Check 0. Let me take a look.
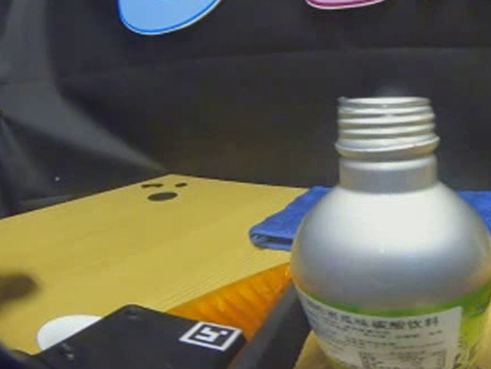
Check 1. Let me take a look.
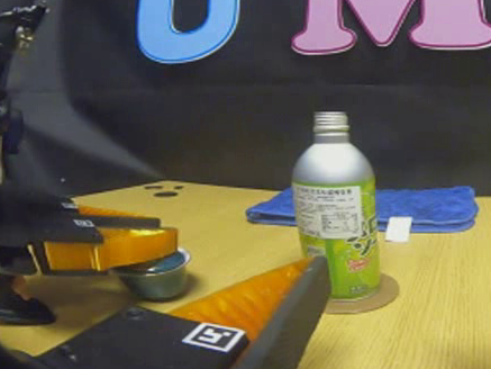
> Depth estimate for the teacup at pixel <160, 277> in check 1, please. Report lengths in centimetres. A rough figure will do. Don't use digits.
Thirty centimetres.
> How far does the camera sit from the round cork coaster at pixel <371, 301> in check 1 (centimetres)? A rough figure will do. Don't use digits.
Thirty centimetres.
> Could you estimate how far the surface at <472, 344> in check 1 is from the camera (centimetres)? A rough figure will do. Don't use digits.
Twenty centimetres.
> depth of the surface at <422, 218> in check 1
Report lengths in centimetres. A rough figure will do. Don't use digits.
Forty-six centimetres.
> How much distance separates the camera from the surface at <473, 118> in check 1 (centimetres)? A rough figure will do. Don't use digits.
Fifty-one centimetres.
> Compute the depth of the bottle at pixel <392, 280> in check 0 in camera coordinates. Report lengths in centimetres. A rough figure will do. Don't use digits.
Nine centimetres.
